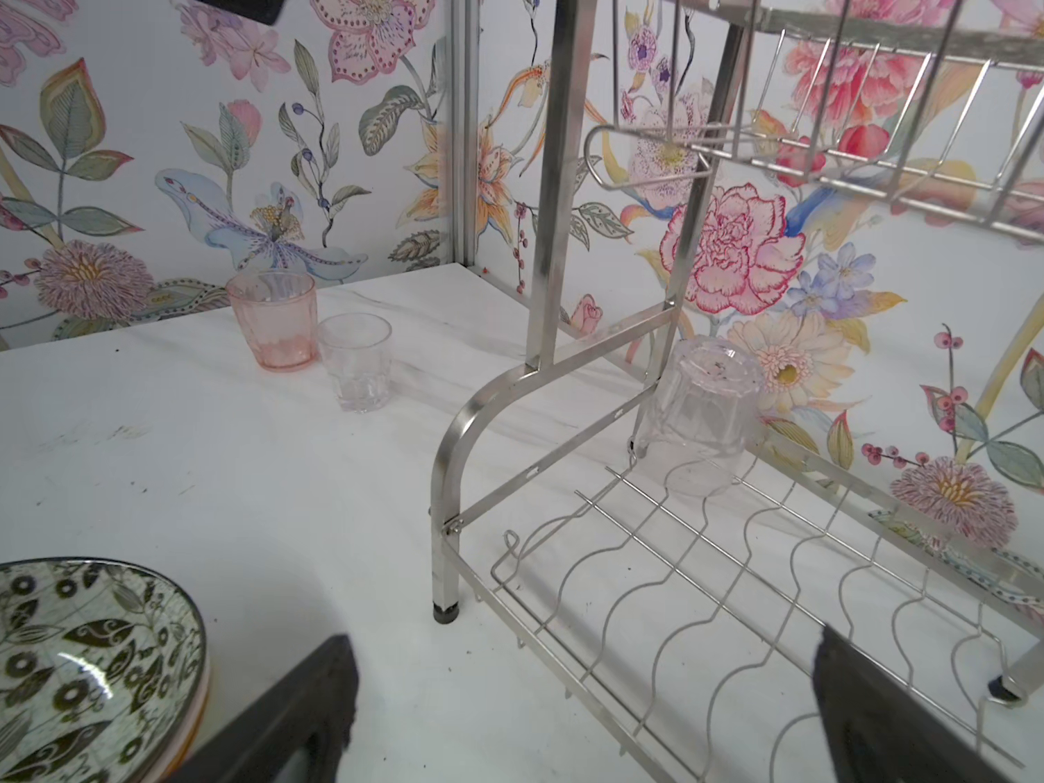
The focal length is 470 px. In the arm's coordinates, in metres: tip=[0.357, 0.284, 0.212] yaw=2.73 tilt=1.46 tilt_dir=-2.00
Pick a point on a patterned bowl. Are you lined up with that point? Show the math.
Patterned bowl: pixel (68, 646)
Spot straight below the gripper: below the picture
Error right in the picture ≈ -0.204 m
Error up in the picture ≈ 0.065 m
Picture right, in the arm's axes = (cos(yaw), sin(yaw)) = (cos(2.73), sin(2.73)) = (-0.916, 0.400)
Picture up, in the arm's axes = (-sin(yaw), cos(yaw)) = (-0.400, -0.916)
Move = error right · picture right + error up · picture up = -0.204 · (-0.916, 0.400) + 0.065 · (-0.400, -0.916) = (0.161, -0.141) m
New position = tip + move = (0.357, 0.284) + (0.161, -0.141) = (0.518, 0.143) m
Distance to move = √(0.161² + (-0.141)²) = 0.214 m
Lined up (within 0.02 m)? 0.214 ≥ 0.02, so no
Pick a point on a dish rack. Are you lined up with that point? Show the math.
Dish rack: pixel (670, 600)
Spot straight below the gripper: below the picture
Error right in the picture ≈ 0.102 m
Error up in the picture ≈ 0.157 m
Picture right, in the arm's axes = (cos(yaw), sin(yaw)) = (cos(2.73), sin(2.73)) = (-0.916, 0.400)
Picture up, in the arm's axes = (-sin(yaw), cos(yaw)) = (-0.400, -0.916)
Move = error right · picture right + error up · picture up = 0.102 · (-0.916, 0.400) + 0.157 · (-0.400, -0.916) = (-0.156, -0.103) m
New position = tip + move = (0.357, 0.284) + (-0.156, -0.103) = (0.201, 0.181) m
Distance to move = √((-0.156)² + (-0.103)²) = 0.187 m
Lined up (within 0.02 m)? 0.187 ≥ 0.02, so no
